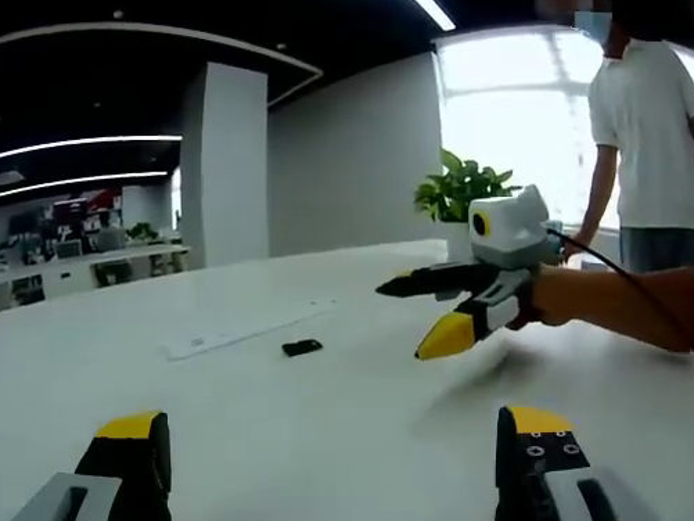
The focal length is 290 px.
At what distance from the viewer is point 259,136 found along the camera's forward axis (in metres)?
2.606

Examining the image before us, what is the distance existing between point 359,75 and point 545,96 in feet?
5.963

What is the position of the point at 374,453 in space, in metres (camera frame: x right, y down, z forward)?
(0.020, 0.121, 0.156)

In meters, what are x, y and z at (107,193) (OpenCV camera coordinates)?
(-4.694, -1.441, 4.267)

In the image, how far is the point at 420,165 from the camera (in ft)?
7.876

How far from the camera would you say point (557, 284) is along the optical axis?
233 mm

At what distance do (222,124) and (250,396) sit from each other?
2717 millimetres

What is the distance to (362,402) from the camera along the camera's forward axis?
21.4 centimetres

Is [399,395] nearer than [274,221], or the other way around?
[399,395]

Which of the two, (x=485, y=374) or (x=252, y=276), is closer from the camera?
(x=485, y=374)

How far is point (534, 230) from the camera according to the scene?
9.25 inches

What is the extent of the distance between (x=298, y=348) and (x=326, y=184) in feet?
9.577

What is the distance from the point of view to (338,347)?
0.318 metres

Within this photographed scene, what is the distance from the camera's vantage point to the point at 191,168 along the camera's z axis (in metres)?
2.386

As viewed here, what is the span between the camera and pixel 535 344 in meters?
0.293

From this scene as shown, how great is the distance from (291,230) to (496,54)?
2.969 meters

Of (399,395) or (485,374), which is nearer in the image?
(399,395)

